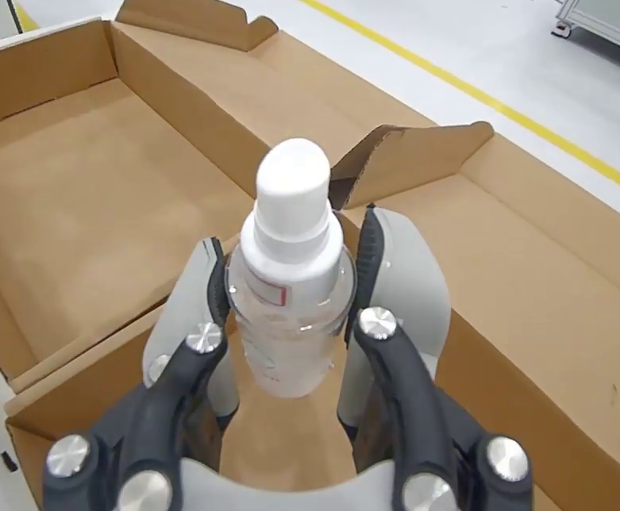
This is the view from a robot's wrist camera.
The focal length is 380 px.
Q1. how far apart the point at (530, 84) and the point at (477, 2)
[mm]
A1. 1121 millimetres

Q2. Estimate depth: the point at (448, 152). [mm]
A2. 347 millimetres

Q3. Find the real distance, not the image one, between the point at (360, 339) and the point at (408, 317). [mm]
A3. 18 millimetres

Q4. How long would a straight line from the point at (548, 401) to the point at (448, 152) be in mm?
A4. 225 millimetres

Q5. The point at (477, 2) vs the point at (49, 188): is the first one farther from the camera? (Y/N)
A5. Y

Q6. What depth does the camera see the point at (408, 317) at in mm?
A6. 100 millimetres

Q7. Depth check: is the point at (548, 401) in front of the point at (360, 339) from the camera's point of view? (Y/N)
A7. N

Q8. Please tell me the depth of the point at (530, 84) as seen from the camera. [mm]
A8. 1881 millimetres

